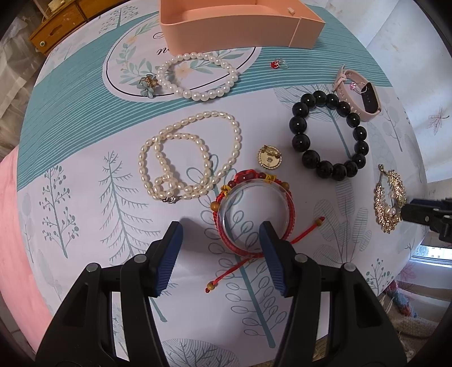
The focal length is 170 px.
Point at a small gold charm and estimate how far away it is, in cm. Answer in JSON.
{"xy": [269, 157], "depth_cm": 12.9}
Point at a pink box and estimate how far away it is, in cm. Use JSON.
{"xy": [206, 30], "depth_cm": 12.0}
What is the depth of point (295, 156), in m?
0.134
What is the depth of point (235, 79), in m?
0.142
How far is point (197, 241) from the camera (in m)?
0.125
